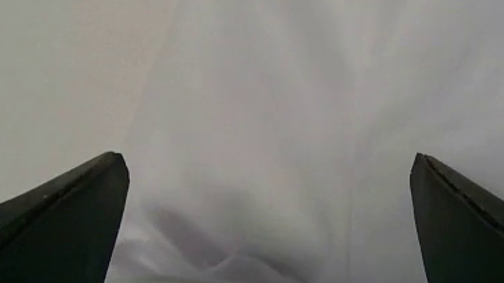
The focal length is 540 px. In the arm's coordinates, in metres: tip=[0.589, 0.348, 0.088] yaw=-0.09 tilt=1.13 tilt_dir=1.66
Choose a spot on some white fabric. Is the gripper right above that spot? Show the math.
White fabric: pixel (495, 2)
Where the gripper would land: (331, 184)
Offset right in the image: about 0.064 m
Offset up in the image: about 0.065 m
Image right, in the arm's axes = (cos(yaw), sin(yaw)) = (cos(-0.09), sin(-0.09)) = (0.996, -0.090)
Image up, in the arm's axes = (-sin(yaw), cos(yaw)) = (0.090, 0.996)
Move = offset right * image right + offset up * image up = 0.064 * (0.996, -0.090) + 0.065 * (0.090, 0.996) = (0.070, 0.059) m
New position = tip + move = (0.589, 0.348) + (0.070, 0.059) = (0.659, 0.407) m
Distance to move = sqrt(0.070^2 + 0.059^2) = 0.092 m
Lined up (within 0.02 m)? 0.092 >= 0.02, so no
